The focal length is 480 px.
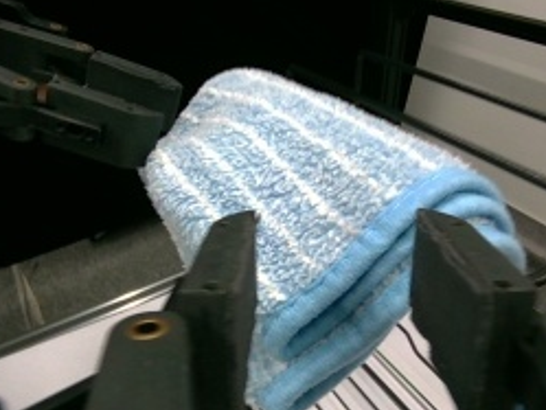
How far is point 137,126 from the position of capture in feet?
0.602

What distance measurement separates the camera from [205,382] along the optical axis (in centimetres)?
7.2

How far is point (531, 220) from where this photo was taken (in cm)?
146.3

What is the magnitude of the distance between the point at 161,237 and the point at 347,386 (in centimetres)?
127.3

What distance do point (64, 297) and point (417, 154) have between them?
56.25 inches

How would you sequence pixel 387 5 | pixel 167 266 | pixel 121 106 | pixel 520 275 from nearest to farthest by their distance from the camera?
1. pixel 520 275
2. pixel 121 106
3. pixel 387 5
4. pixel 167 266

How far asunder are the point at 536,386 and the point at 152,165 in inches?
6.48

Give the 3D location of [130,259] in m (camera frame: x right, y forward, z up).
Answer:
(-0.443, 1.507, -0.172)

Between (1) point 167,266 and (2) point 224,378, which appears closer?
(2) point 224,378

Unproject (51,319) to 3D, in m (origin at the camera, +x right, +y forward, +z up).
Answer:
(-0.603, 1.318, -0.312)

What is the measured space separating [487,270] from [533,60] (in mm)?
1470

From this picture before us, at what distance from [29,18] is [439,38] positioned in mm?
1553

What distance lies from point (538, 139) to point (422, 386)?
4.001 feet

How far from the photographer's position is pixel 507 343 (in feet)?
0.222

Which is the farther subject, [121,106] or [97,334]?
[97,334]

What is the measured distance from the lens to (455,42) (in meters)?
1.508

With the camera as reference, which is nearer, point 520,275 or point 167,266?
point 520,275

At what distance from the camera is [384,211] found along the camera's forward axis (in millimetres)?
109

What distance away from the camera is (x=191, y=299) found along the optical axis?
0.070m

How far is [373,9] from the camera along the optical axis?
4.333 ft

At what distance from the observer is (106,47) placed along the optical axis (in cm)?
115.8

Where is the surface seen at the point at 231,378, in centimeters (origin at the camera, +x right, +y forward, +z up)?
(-0.6, 7.2, -2.6)

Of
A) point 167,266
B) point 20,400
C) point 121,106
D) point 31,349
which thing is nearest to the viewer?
point 121,106
